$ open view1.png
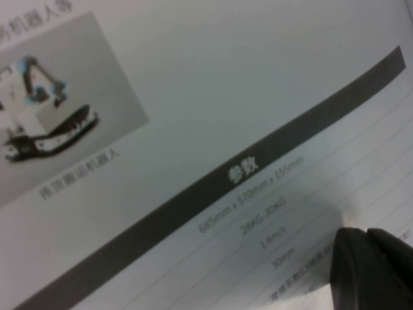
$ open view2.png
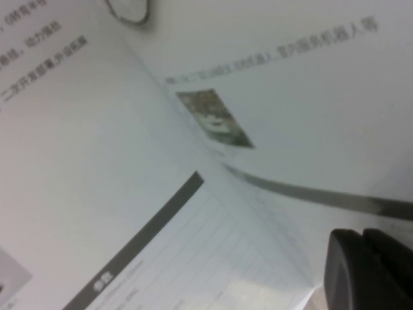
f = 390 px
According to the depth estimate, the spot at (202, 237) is 201 mm from the camera.
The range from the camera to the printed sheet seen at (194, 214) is 199 mm.
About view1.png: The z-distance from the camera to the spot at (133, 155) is 93 mm.
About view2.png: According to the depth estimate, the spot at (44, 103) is 157 mm from the camera.
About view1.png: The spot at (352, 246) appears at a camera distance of 98 mm.
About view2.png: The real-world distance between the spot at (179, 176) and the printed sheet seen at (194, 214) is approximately 22 mm.
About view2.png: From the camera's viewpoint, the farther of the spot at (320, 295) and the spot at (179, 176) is the spot at (320, 295).
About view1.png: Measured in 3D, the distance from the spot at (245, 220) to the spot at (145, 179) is 33 mm.
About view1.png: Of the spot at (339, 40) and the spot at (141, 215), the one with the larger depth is the spot at (339, 40).
